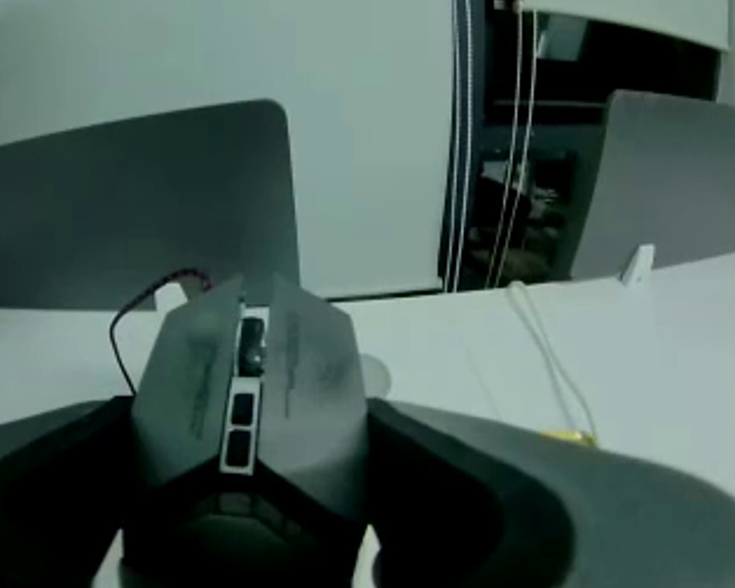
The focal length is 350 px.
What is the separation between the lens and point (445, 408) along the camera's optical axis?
333 millimetres

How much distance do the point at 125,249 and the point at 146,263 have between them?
2.9 centimetres

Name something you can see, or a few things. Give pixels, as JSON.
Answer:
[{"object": "thin black cord", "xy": [113, 340]}]

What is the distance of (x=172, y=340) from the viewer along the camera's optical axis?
4.05 inches

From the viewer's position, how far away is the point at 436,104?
0.49 meters

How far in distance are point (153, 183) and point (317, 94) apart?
27.4 centimetres

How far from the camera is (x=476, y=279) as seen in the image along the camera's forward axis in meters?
0.72

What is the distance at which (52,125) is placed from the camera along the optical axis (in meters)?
0.35

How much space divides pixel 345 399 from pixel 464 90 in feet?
1.72

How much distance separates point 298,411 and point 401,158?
48.9 centimetres

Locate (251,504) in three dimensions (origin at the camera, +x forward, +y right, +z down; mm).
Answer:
(85, -26, 56)

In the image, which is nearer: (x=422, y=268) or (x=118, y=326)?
(x=118, y=326)

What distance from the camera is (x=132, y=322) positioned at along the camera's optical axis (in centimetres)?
37.1

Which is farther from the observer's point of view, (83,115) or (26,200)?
(83,115)

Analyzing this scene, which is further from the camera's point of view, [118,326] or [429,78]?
[429,78]

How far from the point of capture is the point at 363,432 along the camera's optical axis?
0.10m

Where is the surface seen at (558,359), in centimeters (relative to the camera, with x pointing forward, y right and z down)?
(37.9, 19.9, 7.0)

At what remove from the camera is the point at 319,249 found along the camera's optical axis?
581mm
